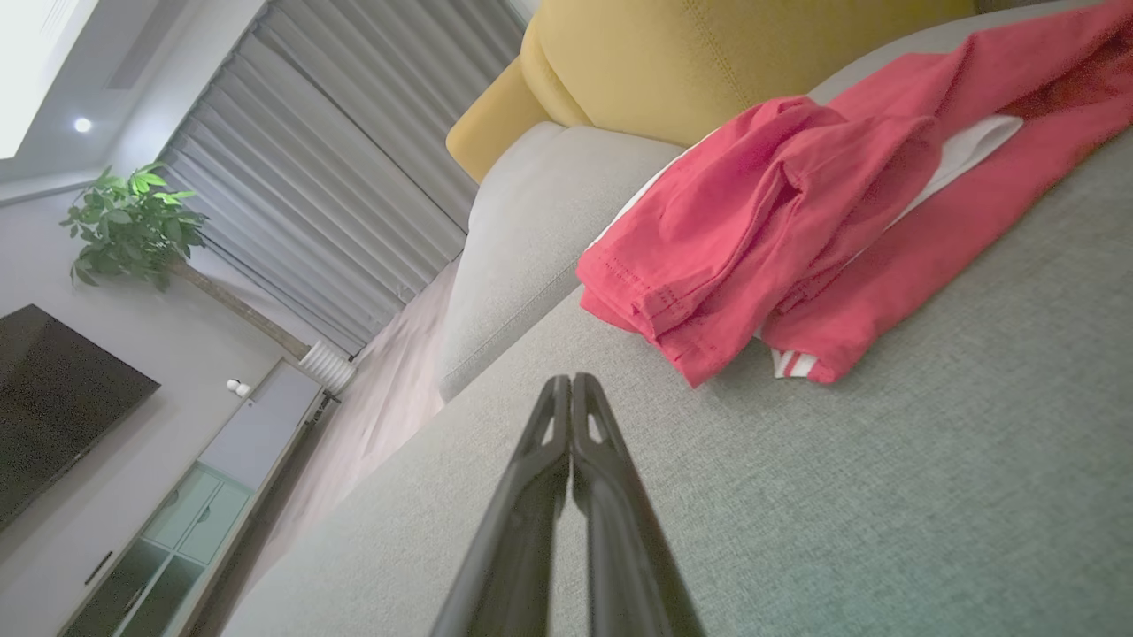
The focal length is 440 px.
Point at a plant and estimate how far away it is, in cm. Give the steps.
Pixel: (134, 225)
Endpoints: (87, 283), (168, 187)
Span in pixels = √((168 - 87)² + (283 - 187)²) = 126 px
Actual span ≈ 81.3 cm
Depth = focal length × actual span / span in pixels = 440 × 81.3 / 126 = 283.9 cm
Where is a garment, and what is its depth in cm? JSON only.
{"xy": [797, 222], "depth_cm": 17.2}
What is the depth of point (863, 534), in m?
0.141
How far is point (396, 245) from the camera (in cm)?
379.7
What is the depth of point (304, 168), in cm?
341.4
